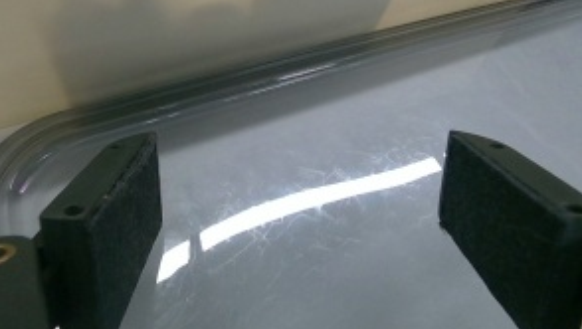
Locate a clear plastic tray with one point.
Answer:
(432, 54)

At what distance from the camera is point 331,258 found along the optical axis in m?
0.123

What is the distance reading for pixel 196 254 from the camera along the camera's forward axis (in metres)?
0.116

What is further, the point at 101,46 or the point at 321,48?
the point at 321,48

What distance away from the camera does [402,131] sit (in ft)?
0.498

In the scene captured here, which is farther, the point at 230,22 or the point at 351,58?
the point at 351,58

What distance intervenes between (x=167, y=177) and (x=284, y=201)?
0.116ft

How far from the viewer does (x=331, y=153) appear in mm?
141

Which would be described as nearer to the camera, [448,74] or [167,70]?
[167,70]

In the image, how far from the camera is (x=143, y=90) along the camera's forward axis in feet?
0.441

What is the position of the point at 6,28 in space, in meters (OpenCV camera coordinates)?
(-0.066, -0.031, 0.093)

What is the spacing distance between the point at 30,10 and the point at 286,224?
0.279 ft

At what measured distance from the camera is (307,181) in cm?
13.4

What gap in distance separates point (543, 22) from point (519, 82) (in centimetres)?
4.7

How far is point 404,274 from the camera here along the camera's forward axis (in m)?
0.125

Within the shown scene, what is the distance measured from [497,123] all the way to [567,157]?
26 mm

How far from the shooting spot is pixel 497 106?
0.549 feet

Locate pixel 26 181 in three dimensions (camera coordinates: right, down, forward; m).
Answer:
(-0.074, 0.005, 0.116)
